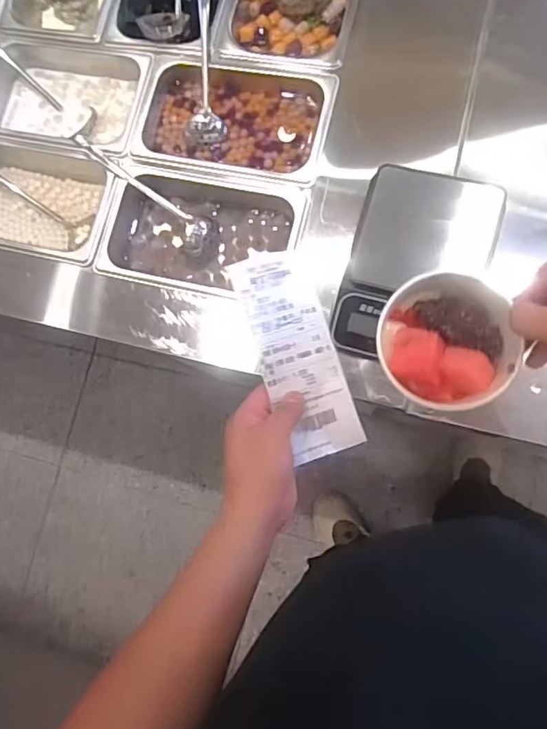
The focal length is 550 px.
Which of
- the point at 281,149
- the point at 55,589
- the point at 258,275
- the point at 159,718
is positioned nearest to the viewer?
the point at 159,718

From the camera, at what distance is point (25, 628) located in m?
1.359

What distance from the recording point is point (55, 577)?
138.7 centimetres

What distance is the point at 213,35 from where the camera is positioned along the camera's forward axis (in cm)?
70.3

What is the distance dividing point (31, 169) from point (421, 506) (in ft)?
3.760

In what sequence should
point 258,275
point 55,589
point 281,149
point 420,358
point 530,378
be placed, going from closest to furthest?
point 420,358
point 258,275
point 530,378
point 281,149
point 55,589

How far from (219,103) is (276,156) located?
0.114 m

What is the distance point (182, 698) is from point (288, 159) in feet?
2.000

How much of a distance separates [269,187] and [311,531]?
952mm

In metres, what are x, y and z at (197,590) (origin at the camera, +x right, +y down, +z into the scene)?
(-0.057, 0.167, 0.411)

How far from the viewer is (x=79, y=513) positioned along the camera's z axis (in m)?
1.432

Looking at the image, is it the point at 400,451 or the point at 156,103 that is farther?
the point at 400,451

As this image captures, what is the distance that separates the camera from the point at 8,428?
1495mm

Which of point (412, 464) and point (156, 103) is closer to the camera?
point (156, 103)

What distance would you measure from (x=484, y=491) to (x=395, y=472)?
0.219 m

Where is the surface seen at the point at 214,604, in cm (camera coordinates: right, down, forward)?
(-4.4, 17.7, 41.1)

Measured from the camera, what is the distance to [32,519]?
143.5cm

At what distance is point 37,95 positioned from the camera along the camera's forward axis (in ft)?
2.529

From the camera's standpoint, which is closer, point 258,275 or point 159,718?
point 159,718

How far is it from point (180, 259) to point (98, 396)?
864 mm

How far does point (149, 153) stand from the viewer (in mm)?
715

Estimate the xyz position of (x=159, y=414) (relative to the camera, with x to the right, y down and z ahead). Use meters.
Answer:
(-0.306, 0.134, 1.472)

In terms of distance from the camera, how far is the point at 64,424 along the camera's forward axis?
1.481 m
